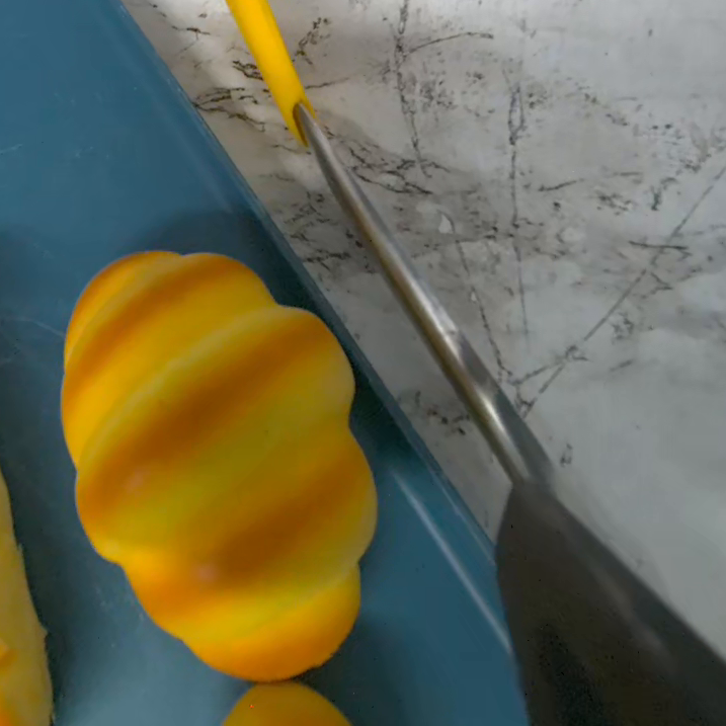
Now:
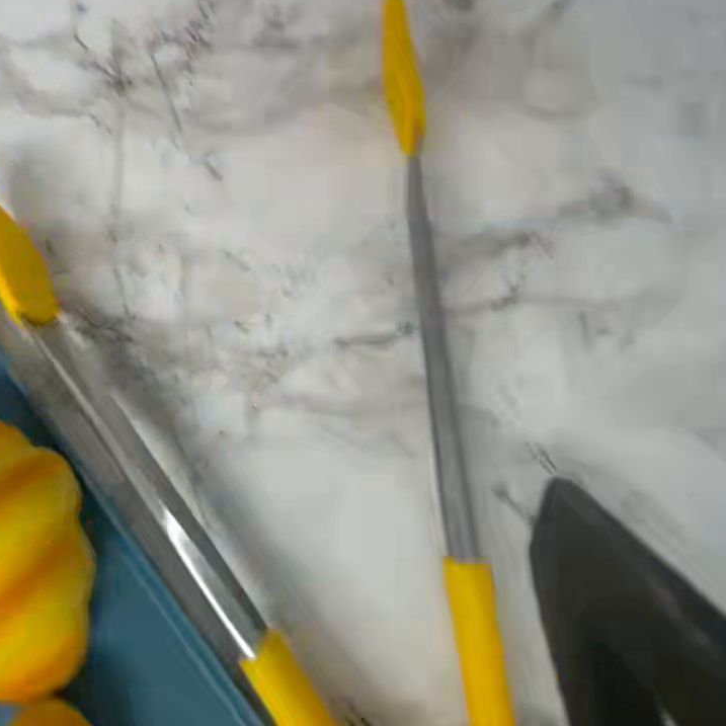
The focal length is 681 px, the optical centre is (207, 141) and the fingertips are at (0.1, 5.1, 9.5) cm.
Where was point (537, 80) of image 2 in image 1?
out of view
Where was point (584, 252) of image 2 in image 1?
out of view
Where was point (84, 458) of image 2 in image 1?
[358, 339]
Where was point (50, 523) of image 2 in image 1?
[314, 427]
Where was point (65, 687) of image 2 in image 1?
[317, 668]
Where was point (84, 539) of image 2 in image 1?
[360, 458]
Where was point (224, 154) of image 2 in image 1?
out of view
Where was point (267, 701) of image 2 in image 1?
out of view
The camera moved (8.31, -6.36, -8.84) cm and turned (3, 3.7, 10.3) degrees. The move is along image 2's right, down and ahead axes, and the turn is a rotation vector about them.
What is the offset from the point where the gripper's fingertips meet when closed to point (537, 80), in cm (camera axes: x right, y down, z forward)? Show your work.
Match in image 1: out of view, so can't triangulate
Estimated depth ~ 28.3 cm
Right of the camera = (x - centre x) * depth / focal length = (537 - 207) * 28.3 / 681 = 13.7 cm
Down from the camera = (y - centre y) * depth / focal length = (80 - 141) * 28.3 / 681 = -2.5 cm
Offset = (right, down, depth) - fingertips = (13.7, -2.5, 28.3) - (0.1, 5.1, 9.5) = (13.6, -7.6, 18.8) cm
If I closed now, would that point be between the fingertips? no
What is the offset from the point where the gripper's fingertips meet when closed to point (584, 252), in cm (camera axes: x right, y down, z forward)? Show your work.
Match in image 1: out of view, so can't triangulate
Estimated depth ~ 25.6 cm
Right of the camera ~ 14.2 cm
Down from the camera ~ 3.9 cm
Offset = (right, down, depth) - fingertips = (14.2, 3.9, 25.6) - (0.1, 5.1, 9.5) = (14.1, -1.2, 16.1) cm
If I closed now, would that point be between the fingertips? no
